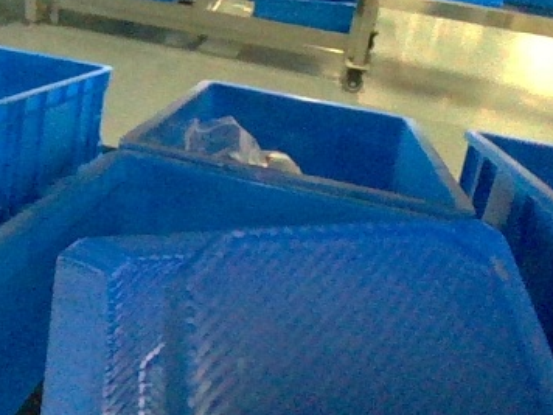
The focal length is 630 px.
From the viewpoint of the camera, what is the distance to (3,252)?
366mm

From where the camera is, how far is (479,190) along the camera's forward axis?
93.9 centimetres

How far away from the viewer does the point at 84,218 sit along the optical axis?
509mm

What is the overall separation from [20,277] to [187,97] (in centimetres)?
52.9

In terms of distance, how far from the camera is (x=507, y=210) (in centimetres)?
81.0

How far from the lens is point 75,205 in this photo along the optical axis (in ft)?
1.581

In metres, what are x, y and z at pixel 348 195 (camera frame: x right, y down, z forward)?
(0.066, -0.012, 0.600)

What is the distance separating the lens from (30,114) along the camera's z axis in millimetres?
751

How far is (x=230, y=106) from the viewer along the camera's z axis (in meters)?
1.037

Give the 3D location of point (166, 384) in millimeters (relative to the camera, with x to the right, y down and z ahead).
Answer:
(-14, 22, 77)

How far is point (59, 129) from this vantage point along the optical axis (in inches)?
34.24

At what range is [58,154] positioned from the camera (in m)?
0.883

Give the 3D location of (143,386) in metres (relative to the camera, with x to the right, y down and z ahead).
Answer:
(-0.017, 0.022, 0.077)
